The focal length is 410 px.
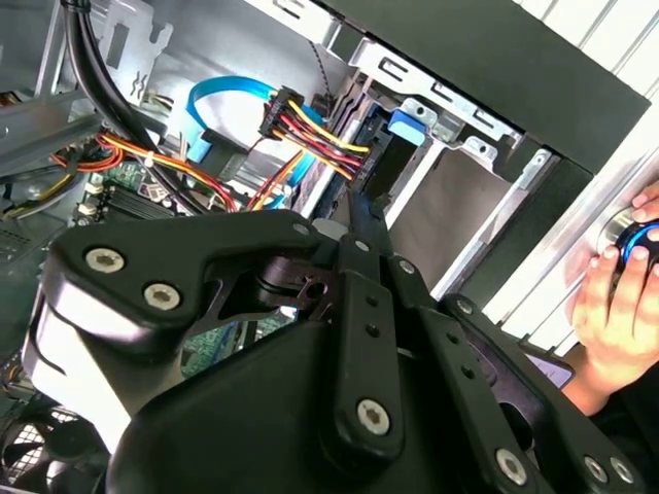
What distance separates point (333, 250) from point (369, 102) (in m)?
0.105

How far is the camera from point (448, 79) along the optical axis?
16.3 centimetres

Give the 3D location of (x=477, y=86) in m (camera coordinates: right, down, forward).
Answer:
(0.060, -0.064, 0.164)

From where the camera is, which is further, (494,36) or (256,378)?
(494,36)

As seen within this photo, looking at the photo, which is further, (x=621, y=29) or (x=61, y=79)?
(x=621, y=29)

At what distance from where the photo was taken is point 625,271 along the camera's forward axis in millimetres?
375

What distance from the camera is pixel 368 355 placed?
0.076 metres

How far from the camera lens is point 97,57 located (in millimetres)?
195

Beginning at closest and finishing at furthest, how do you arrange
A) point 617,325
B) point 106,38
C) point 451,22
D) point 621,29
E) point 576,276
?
point 451,22
point 106,38
point 621,29
point 617,325
point 576,276

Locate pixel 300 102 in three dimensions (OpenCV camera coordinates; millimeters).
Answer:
(-13, -66, 189)

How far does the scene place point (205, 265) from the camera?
0.273 feet

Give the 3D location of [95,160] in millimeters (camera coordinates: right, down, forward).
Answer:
(-177, -64, 306)

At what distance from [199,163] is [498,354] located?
0.107m

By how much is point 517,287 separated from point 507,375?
35.3cm

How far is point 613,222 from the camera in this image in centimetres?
39.2

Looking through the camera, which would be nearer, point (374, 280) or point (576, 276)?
point (374, 280)

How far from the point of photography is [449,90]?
16.8cm

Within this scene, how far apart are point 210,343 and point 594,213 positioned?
0.398 meters

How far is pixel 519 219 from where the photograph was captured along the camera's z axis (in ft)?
0.625

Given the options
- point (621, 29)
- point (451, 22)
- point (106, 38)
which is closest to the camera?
point (451, 22)

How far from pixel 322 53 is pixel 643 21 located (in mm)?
249

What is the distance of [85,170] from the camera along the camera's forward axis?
0.294 m

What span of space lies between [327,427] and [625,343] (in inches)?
17.88
